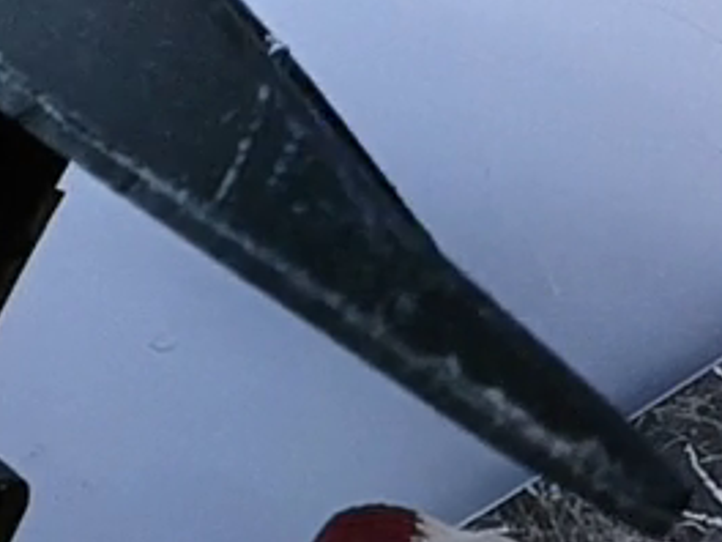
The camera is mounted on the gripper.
* **pixel (x=140, y=433) range from camera:** 53.8 centimeters
* **front-most of pixel (x=501, y=132), pixel (x=168, y=94):** pixel (x=168, y=94)
* **depth to pixel (x=217, y=505):** 56.7 centimeters
* **pixel (x=660, y=132) depth value:** 61.4 centimeters
* **deeper object, pixel (x=403, y=332) vs pixel (x=332, y=362):** pixel (x=332, y=362)
* **dist pixel (x=168, y=94) to pixel (x=403, y=332):** 2.4 centimeters
